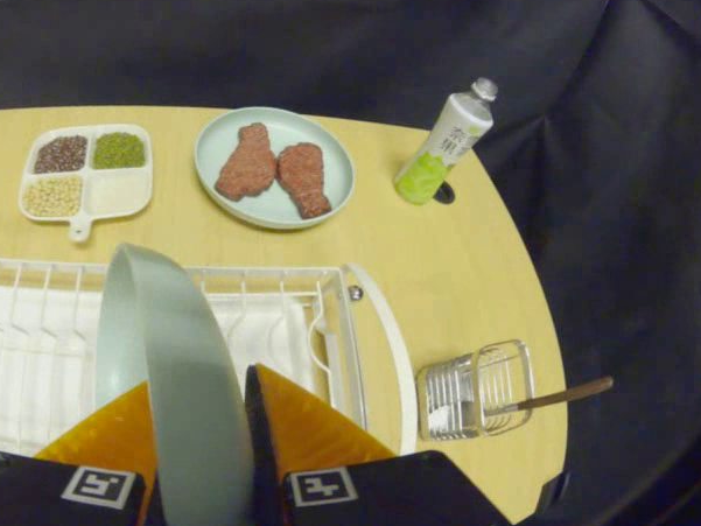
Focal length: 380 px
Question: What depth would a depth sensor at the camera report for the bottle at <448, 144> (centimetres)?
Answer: About 43.7 centimetres.

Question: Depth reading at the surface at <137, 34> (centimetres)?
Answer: About 38.7 centimetres.

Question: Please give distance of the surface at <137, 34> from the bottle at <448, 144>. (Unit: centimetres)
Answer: About 47.8 centimetres.

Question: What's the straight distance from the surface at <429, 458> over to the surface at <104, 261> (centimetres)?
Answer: About 37.7 centimetres.

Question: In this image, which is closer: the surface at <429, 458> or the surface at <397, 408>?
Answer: The surface at <429, 458>.

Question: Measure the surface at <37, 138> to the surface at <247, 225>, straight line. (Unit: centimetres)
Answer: About 33.3 centimetres.

